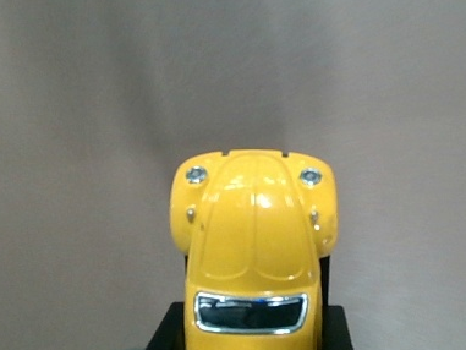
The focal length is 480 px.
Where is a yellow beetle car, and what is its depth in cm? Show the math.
Pixel: (253, 212)
Opposite edges: (185, 302), (322, 302)
Span in the image = 322 - 185 = 137 px
Real span ~ 3.8 cm
Depth = focal length * real span / span in the image = 480 * 3.8 / 137 = 13.3 cm
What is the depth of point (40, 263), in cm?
22.9
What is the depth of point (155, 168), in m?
0.22
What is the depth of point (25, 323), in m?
0.23
